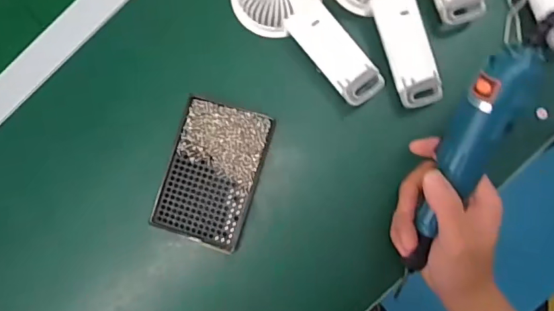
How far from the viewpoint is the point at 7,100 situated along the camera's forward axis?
1.466ft

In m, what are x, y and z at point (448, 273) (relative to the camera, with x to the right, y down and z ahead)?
(0.135, 0.095, 0.384)

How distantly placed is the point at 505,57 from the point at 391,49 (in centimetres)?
12.8

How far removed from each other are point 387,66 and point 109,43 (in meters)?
0.29

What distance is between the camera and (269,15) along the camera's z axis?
1.457 feet

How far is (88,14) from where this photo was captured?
46.2 centimetres

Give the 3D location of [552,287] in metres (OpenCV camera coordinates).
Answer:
(0.625, 0.309, 1.136)

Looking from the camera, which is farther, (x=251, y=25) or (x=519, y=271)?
(x=519, y=271)

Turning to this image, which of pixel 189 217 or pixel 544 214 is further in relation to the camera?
pixel 544 214

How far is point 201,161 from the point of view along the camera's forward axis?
43.5 cm

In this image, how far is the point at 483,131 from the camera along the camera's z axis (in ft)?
1.15

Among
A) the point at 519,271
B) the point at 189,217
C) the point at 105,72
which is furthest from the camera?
the point at 519,271

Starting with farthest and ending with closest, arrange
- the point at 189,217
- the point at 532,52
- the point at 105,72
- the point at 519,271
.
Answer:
the point at 519,271 → the point at 105,72 → the point at 189,217 → the point at 532,52

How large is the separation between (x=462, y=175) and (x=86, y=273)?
0.39 m

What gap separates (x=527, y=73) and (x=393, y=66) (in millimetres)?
135

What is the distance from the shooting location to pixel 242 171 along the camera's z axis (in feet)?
1.42

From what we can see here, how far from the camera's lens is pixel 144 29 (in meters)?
0.48

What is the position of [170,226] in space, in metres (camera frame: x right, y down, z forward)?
(-0.103, 0.068, 0.423)

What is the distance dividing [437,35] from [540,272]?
884 millimetres

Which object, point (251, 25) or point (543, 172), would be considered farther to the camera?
point (543, 172)

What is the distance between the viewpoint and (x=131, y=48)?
481mm

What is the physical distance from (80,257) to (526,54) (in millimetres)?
453

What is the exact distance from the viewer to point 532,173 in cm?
114.7
